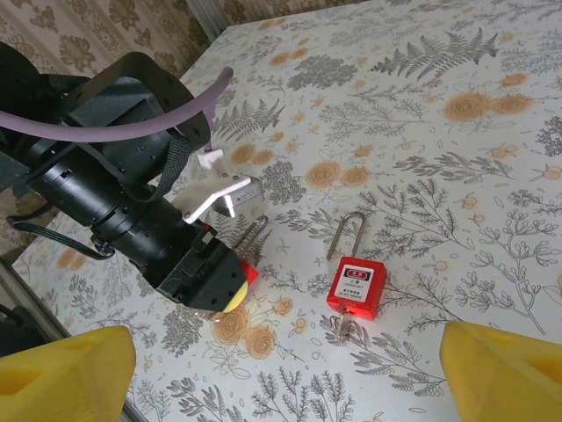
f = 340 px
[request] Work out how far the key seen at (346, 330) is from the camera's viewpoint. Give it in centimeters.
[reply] about 28.3 centimeters
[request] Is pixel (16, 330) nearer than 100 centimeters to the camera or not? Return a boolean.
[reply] true
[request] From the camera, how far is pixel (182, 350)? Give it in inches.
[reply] about 13.7 inches
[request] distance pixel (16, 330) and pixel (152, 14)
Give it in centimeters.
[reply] about 70.2 centimeters
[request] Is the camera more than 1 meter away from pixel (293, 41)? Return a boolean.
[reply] false
